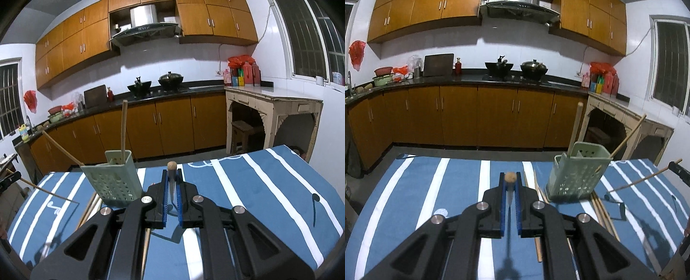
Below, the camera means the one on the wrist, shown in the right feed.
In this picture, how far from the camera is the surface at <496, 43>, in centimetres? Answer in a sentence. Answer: The distance between the lens and the surface at <496, 43> is 158.0 centimetres.
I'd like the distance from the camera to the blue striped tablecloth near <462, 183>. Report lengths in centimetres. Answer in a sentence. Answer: Seen from the camera, the blue striped tablecloth near <462, 183> lies at a depth of 36.0 centimetres.
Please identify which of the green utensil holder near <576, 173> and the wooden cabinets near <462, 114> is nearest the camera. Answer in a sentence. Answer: Of the green utensil holder near <576, 173> and the wooden cabinets near <462, 114>, the shallower in depth is the green utensil holder.
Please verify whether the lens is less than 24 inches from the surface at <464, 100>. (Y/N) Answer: N
